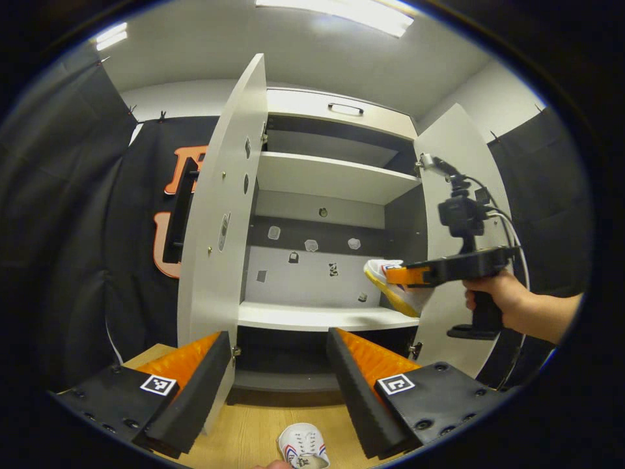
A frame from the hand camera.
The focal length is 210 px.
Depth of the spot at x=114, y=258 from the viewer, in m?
It's about 0.582 m away.

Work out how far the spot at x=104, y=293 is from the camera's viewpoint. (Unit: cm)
I'd estimate 49.9 cm.

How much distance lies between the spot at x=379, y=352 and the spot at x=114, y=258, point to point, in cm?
roughly 100.2 cm

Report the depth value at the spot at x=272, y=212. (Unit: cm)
Somewhere near 65.5 cm.

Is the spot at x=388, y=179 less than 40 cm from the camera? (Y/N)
N

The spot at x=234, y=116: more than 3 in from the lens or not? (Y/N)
Y

